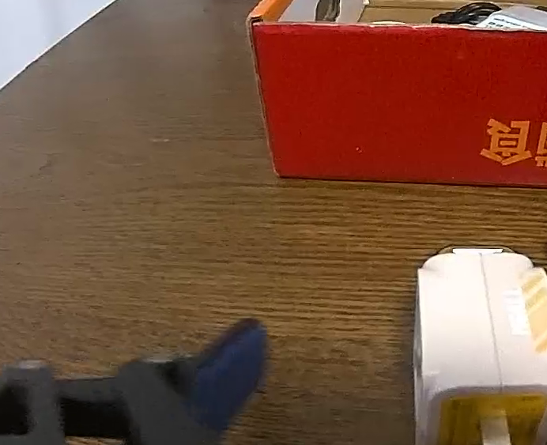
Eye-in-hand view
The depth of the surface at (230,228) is 23.3 centimeters.
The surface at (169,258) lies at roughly 22.4 centimeters from the camera.
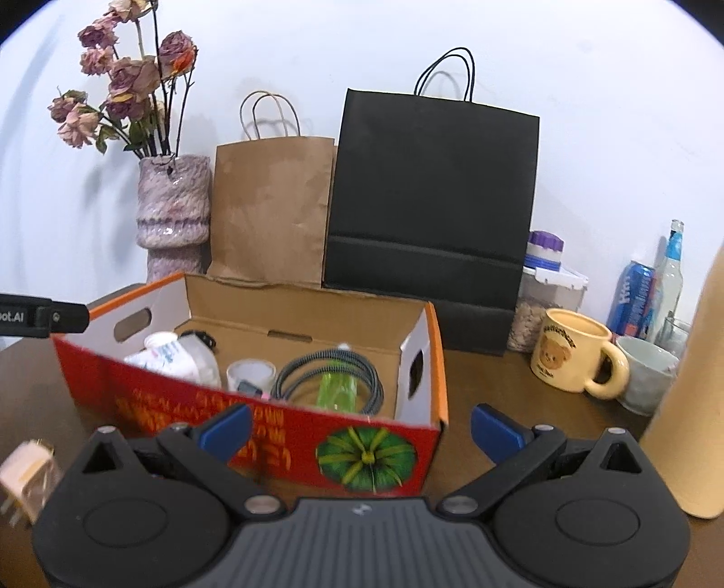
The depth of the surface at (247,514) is 5.2 centimeters.
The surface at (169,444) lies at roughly 7.4 centimeters from the camera.
